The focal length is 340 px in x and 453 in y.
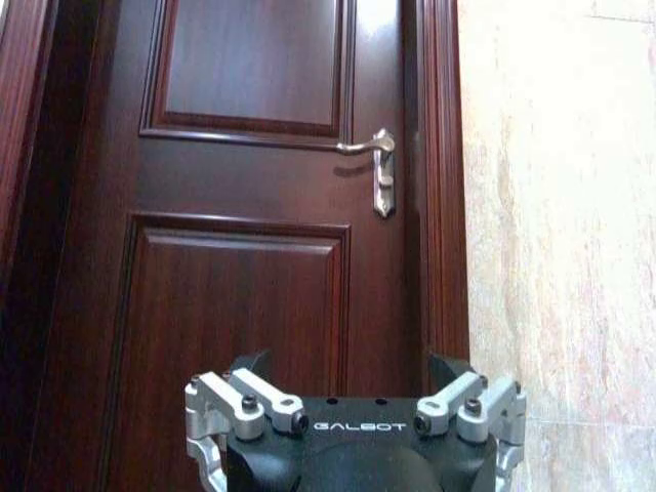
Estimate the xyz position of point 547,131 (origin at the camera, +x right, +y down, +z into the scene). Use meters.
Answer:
(0.409, -0.170, 0.639)

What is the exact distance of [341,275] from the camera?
67.7cm

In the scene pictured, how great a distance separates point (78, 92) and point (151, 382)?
466 mm

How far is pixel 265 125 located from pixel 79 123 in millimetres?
380

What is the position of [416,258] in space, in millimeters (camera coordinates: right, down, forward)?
(151, 12, 614)

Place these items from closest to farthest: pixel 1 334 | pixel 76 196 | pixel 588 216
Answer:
pixel 1 334 → pixel 588 216 → pixel 76 196

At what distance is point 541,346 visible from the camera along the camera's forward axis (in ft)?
1.87

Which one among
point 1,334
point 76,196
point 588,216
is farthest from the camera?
point 76,196

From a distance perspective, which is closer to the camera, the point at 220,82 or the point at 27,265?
the point at 27,265

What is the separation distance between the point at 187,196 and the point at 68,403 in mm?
357

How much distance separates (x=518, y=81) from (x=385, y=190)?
0.30 meters

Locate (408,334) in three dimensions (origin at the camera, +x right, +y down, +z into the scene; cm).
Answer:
(14.1, 12.0, 63.6)

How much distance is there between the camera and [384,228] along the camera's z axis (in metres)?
0.69

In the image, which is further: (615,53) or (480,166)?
(615,53)

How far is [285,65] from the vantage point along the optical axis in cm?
74.5

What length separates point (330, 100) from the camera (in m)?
0.73

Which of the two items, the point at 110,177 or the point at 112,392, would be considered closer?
the point at 112,392

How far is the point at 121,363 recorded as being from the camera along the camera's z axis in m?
0.63

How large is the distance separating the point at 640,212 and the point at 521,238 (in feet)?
0.77

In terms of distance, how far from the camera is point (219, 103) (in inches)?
28.40

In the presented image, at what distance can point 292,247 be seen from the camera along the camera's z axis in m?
0.68

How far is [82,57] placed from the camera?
0.69m

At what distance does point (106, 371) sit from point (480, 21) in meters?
0.89
